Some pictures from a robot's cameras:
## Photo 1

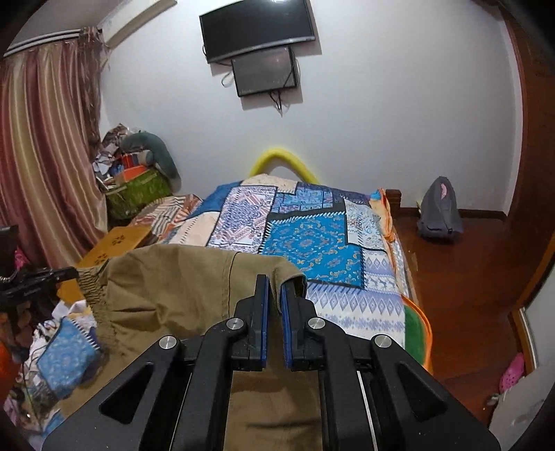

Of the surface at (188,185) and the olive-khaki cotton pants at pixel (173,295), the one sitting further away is the surface at (188,185).
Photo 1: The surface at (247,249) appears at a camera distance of 0.584 metres.
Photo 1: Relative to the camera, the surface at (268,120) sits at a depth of 1.327 metres.
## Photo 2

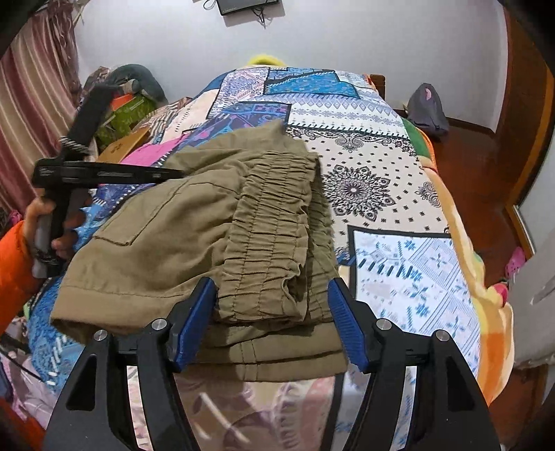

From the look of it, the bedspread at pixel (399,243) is 0.190 metres from the camera.
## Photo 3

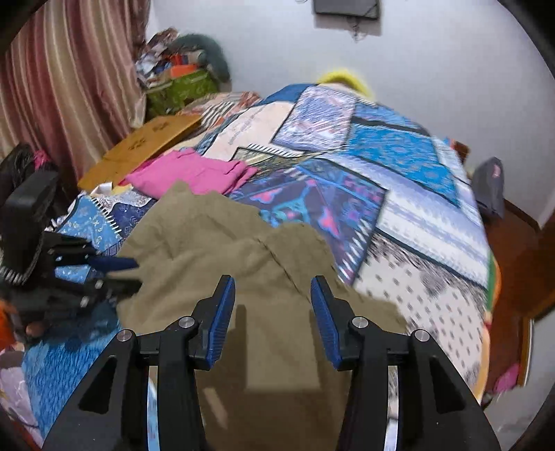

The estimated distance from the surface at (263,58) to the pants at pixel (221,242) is 1.568 metres.
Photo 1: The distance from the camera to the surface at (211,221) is 0.693 metres.
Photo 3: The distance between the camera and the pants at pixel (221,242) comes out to 0.212 metres.
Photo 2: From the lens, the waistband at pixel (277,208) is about 0.153 metres away.
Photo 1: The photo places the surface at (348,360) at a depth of 0.055 metres.
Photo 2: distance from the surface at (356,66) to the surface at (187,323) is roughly 1.706 metres
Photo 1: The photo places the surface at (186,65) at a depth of 1.153 metres.
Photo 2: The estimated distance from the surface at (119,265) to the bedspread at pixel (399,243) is 0.246 metres.
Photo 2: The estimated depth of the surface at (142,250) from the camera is 0.124 metres.
